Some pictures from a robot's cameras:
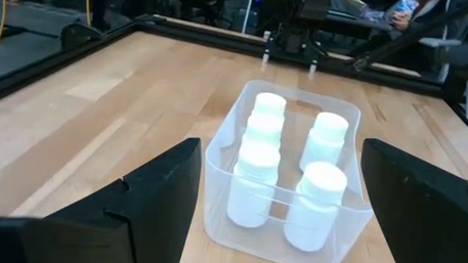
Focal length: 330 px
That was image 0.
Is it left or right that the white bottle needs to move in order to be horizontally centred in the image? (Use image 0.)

Left

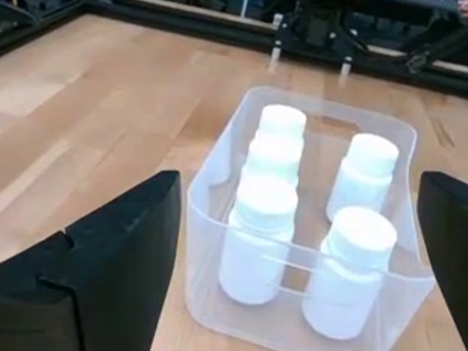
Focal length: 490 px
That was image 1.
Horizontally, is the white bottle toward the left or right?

Right

